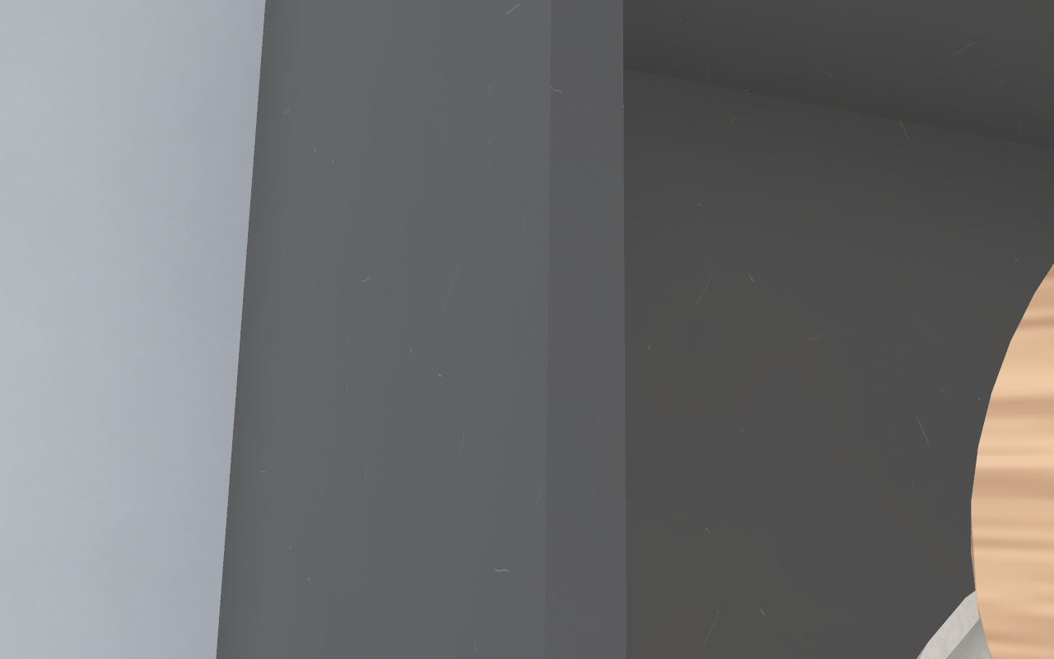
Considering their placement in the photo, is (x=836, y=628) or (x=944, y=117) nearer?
(x=836, y=628)

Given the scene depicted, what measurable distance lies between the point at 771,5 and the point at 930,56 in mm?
34

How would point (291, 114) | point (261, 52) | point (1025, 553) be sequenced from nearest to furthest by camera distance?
1. point (1025, 553)
2. point (291, 114)
3. point (261, 52)

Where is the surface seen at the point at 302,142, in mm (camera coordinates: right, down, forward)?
(-35, -29, 380)

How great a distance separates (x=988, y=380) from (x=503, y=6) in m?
0.209

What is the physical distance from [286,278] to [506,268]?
0.433ft

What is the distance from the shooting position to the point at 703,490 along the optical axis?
0.422m

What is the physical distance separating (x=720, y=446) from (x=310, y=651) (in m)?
0.130

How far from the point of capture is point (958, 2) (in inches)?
17.15

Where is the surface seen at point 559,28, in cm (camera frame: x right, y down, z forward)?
(0.3, -3.0, 24.5)

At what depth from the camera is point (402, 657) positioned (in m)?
0.265

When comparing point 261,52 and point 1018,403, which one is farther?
point 261,52

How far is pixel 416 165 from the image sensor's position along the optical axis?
0.973 feet

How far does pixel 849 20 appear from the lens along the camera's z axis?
441 mm

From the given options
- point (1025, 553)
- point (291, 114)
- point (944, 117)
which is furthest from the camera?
point (944, 117)

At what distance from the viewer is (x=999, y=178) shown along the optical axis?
1.548ft

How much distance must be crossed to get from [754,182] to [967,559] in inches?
3.12

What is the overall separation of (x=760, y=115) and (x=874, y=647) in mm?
104

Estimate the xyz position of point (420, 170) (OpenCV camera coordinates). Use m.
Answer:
(-0.013, -0.019, 0.294)

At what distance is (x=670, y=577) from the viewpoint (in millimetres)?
412

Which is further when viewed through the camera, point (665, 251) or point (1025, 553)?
point (665, 251)

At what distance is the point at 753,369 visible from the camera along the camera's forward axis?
436 mm

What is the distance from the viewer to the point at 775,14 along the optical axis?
440mm
